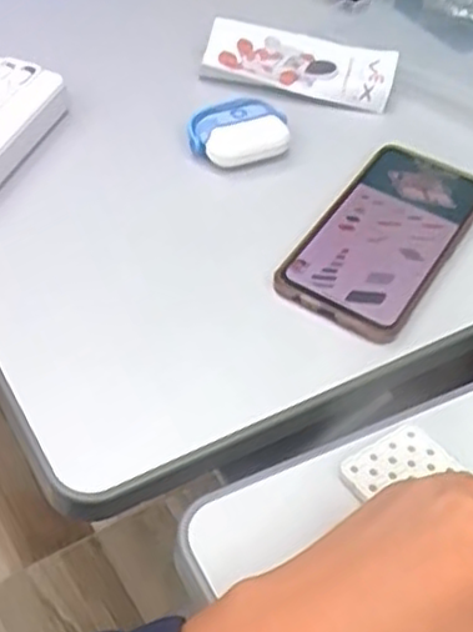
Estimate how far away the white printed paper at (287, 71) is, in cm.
58.4
